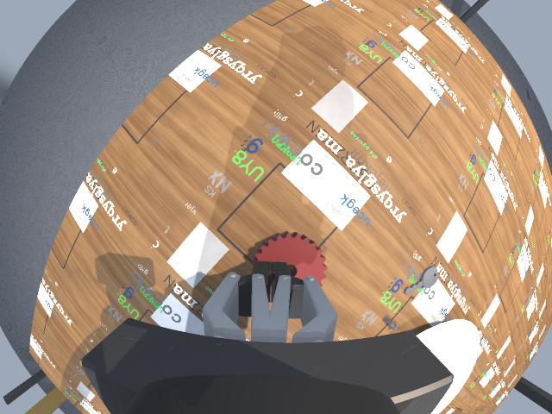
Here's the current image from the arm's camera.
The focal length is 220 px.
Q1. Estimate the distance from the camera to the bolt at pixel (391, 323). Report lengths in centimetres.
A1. 17.4 cm

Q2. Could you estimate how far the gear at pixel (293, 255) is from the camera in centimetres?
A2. 15.9 cm

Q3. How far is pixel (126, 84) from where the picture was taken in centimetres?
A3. 106.0 cm

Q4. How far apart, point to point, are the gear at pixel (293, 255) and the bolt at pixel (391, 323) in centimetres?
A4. 13.3 cm

